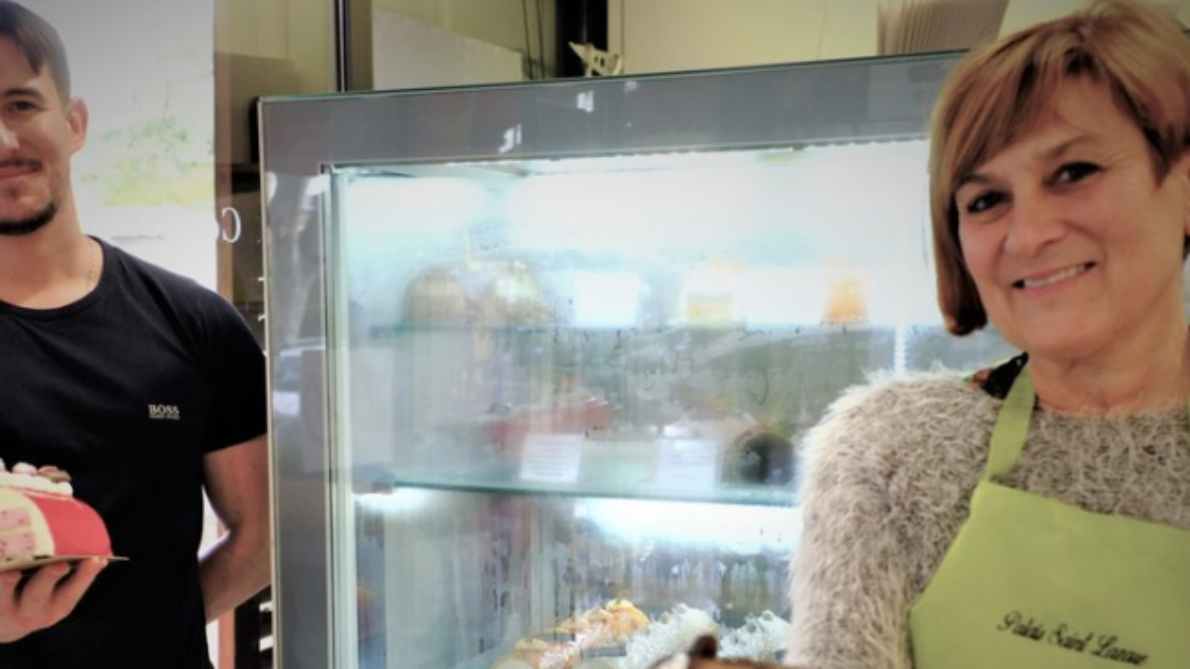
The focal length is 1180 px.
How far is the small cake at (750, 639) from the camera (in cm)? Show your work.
Opposite edges: (720, 637), (787, 637)
Actual size: about 8.1 cm
Apparent size = 787 - 720 = 67 px
Distance from the camera = focal length * actual size / apparent size = 1180 * 8.1 / 67 = 142.7 cm
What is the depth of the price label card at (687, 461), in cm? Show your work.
Opposite edges: (656, 464), (717, 464)
Actual size: about 7.5 cm
Apparent size = 717 - 656 = 61 px
Distance from the camera = focal length * actual size / apparent size = 1180 * 7.5 / 61 = 145.1 cm
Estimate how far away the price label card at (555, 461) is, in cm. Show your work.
Opposite edges: (520, 458), (581, 458)
Actual size: about 8.2 cm
Apparent size = 581 - 520 = 61 px
Distance from the camera = focal length * actual size / apparent size = 1180 * 8.2 / 61 = 158.6 cm
